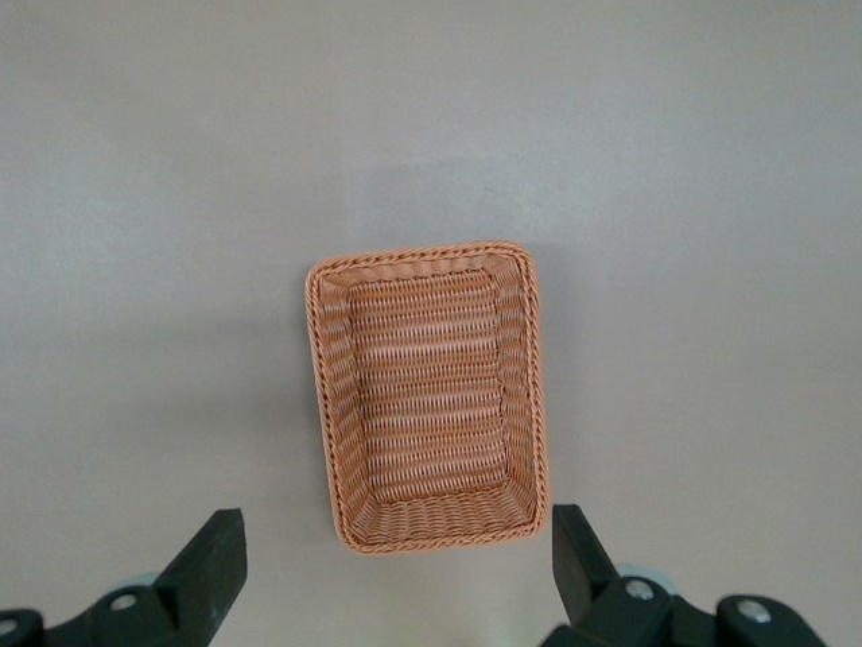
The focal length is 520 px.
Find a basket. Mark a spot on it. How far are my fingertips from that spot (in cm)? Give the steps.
Where the fingertips would meet: at (399, 515), depth ≈ 16.4 cm
Basket: at (423, 333), depth ≈ 61.8 cm
Forward = object depth - fingertip depth = 61.8 - 16.4 = 45.4 cm
Right of the fingertips ≈ -0.2 cm
Down from the fingertips ≈ -5.0 cm
Total distance = √(forward² + right² + down²) = √(45.4² + (-0.2)² + (-5.0)²) = 45.7 cm
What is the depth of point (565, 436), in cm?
64.1
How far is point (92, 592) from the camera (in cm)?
66.1
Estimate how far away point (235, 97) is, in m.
0.577
